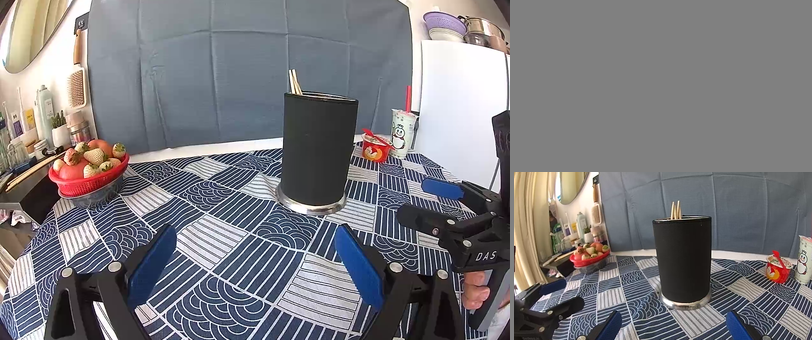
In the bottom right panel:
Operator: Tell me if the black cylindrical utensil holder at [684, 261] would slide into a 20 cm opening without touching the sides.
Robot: yep
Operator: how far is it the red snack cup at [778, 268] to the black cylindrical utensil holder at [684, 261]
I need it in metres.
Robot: The distance is about 0.262 m.
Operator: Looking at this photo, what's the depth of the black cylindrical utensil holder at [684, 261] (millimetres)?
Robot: 202 mm from the camera.
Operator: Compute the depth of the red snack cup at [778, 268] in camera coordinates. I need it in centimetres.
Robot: It's roughly 25.3 cm from the lens.
